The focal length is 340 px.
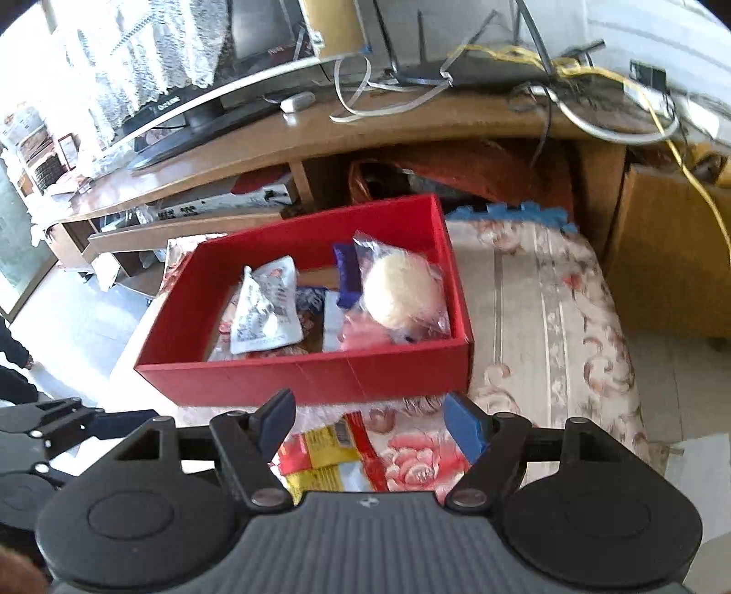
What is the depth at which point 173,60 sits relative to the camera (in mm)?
462

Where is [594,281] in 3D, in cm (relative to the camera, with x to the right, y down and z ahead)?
(22.6, -3.6, 28.6)

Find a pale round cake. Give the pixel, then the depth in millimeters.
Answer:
(402, 292), 247 millimeters

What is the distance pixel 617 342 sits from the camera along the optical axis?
241 mm

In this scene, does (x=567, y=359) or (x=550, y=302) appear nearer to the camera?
(x=567, y=359)

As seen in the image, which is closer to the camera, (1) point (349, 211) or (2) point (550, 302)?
(2) point (550, 302)

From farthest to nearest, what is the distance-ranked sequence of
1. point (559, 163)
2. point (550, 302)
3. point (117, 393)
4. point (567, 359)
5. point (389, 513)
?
point (559, 163), point (117, 393), point (550, 302), point (567, 359), point (389, 513)

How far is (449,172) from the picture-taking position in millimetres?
416

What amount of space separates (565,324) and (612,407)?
0.088m

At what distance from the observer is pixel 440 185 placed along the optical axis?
1.490ft

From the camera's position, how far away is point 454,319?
0.786 feet

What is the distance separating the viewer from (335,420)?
0.874ft

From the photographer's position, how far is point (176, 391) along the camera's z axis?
276mm

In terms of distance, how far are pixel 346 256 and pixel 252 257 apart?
0.130 metres

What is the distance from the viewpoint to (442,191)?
1.520ft

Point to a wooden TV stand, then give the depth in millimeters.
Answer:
(365, 133), 332 millimeters

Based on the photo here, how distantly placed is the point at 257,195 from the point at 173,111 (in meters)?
0.407

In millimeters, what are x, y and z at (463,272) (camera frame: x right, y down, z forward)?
(97, -47, 339)

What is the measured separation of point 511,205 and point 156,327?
445 millimetres
